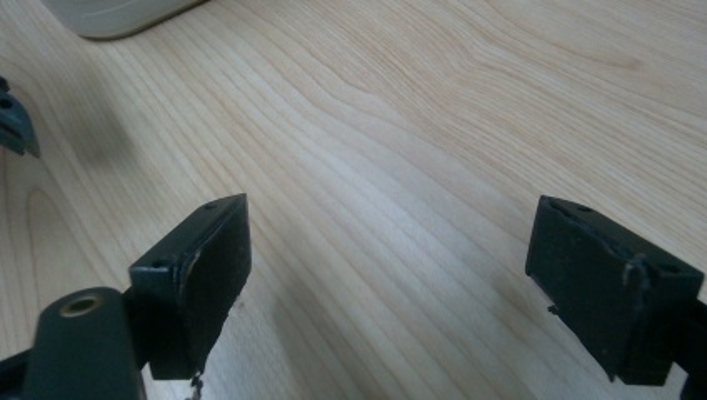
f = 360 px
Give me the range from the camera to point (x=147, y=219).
About 13.0 centimetres
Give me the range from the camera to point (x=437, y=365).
About 9.9 centimetres
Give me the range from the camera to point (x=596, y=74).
About 15.2 centimetres
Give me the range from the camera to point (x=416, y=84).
About 15.6 centimetres
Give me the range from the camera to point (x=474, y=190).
About 12.6 centimetres
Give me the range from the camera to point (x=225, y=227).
About 8.1 centimetres
